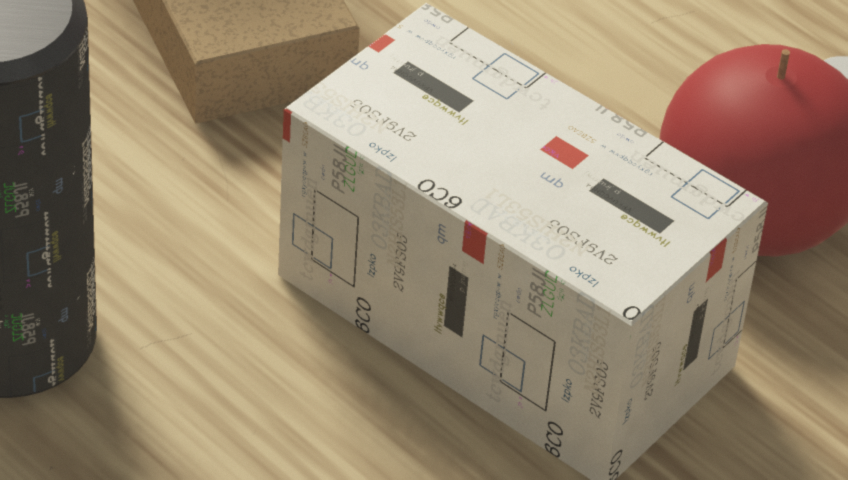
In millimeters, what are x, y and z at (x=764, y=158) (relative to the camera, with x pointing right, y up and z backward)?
(104, 25, -889)

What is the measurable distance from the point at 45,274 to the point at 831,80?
252mm

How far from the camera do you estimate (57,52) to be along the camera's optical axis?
0.785 m

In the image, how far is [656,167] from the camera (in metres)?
0.854

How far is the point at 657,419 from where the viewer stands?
2.841ft

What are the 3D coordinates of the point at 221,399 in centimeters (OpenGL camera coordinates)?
(-6.1, -4.8, -87.7)

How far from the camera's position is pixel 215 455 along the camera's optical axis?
2.826 ft

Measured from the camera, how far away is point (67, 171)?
0.815m

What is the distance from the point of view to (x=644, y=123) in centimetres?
97.4

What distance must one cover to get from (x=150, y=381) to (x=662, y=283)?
0.164 m

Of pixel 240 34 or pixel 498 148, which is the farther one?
pixel 240 34

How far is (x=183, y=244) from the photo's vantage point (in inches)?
36.28

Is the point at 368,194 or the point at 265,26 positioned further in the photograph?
the point at 265,26

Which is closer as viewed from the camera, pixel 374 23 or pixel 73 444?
pixel 73 444

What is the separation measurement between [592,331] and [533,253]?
2.8 cm

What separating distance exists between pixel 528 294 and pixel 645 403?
0.165 ft

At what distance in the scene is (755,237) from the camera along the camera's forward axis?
854mm
